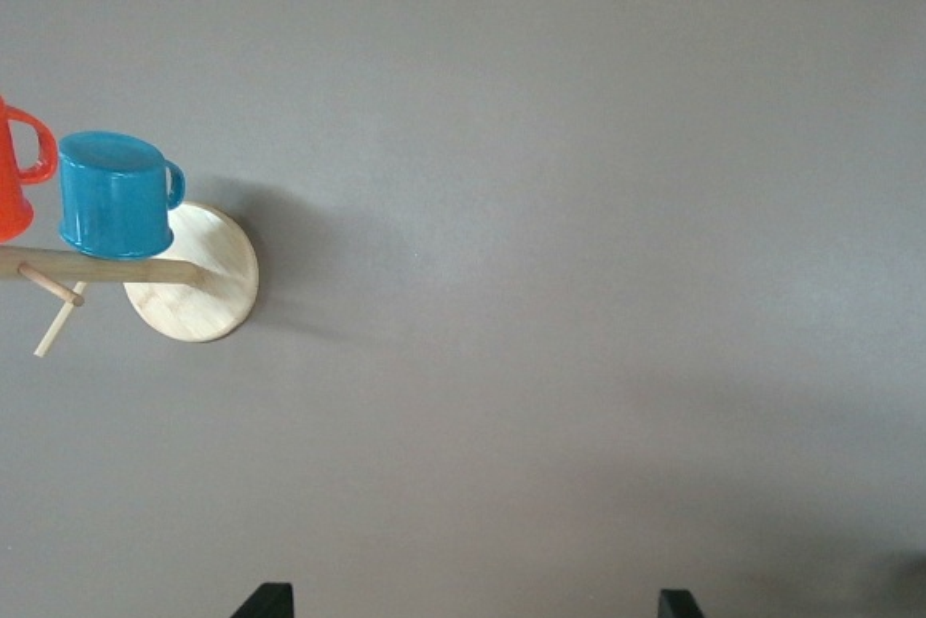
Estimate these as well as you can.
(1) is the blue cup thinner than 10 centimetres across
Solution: Yes.
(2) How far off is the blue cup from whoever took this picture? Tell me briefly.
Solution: Approximately 43.4 centimetres.
